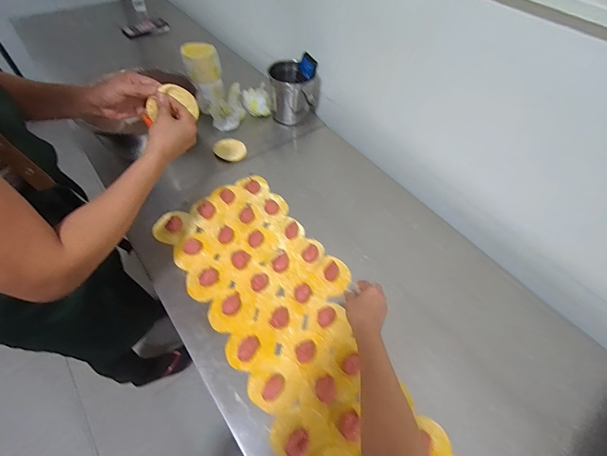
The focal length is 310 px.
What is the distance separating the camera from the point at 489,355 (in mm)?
674

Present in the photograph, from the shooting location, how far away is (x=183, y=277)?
2.001 feet

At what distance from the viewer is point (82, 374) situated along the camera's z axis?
1207 mm

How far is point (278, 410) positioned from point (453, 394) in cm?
40.0

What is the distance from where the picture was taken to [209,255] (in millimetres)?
639

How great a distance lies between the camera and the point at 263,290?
0.60 meters

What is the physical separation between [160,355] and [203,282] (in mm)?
794

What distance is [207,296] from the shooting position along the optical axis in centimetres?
58.6

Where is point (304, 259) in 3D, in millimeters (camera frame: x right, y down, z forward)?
(1, 64, 648)

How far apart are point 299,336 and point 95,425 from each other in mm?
1082

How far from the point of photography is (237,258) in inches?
24.89

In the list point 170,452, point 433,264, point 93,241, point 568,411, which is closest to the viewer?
point 93,241

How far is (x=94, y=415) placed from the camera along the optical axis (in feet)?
3.77

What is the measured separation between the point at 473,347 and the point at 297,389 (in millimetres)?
436

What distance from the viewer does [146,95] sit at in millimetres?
550

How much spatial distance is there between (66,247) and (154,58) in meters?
1.16

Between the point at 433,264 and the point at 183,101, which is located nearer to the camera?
the point at 183,101

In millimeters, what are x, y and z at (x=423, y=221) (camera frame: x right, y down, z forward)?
(321, -17, 832)

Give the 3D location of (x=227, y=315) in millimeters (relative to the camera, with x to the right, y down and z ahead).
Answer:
(-138, 159, 564)

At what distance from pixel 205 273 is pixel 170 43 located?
3.590ft

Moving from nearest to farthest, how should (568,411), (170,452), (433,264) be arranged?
(568,411)
(433,264)
(170,452)

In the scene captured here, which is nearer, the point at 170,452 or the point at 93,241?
the point at 93,241

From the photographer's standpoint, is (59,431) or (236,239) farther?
(59,431)
